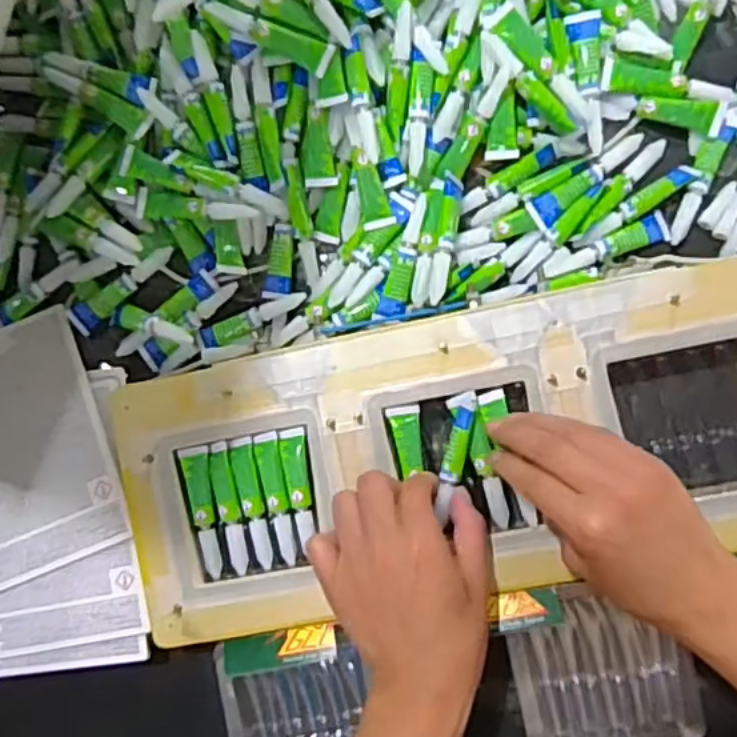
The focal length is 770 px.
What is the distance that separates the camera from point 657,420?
0.460 meters

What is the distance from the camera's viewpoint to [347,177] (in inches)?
19.64

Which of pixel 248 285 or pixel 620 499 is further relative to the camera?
pixel 248 285

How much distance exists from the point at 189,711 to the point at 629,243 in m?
0.414

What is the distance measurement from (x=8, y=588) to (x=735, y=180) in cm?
53.0

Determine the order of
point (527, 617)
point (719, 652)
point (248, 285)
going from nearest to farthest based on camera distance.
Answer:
point (719, 652)
point (527, 617)
point (248, 285)

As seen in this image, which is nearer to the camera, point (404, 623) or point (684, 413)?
point (404, 623)

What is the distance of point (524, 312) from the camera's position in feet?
1.522

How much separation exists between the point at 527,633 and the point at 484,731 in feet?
0.256

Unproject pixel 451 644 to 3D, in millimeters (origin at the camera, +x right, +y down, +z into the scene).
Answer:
(43, 143, 391)

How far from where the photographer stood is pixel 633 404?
46.1 cm

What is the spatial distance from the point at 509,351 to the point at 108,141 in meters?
0.294

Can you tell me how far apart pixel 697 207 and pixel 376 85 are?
212 mm

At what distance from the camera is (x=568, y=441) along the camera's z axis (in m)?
0.403

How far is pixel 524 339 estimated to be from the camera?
0.461 metres

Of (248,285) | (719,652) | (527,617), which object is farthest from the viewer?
(248,285)

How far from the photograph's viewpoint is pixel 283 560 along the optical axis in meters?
0.476

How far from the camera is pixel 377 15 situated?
1.571 ft

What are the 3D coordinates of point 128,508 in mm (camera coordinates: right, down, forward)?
(-153, 89, 484)

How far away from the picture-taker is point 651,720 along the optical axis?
0.458 m

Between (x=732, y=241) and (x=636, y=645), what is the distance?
0.255 meters

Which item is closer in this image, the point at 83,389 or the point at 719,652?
the point at 719,652

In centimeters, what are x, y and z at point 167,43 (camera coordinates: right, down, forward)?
(-13.0, -20.8, 50.8)
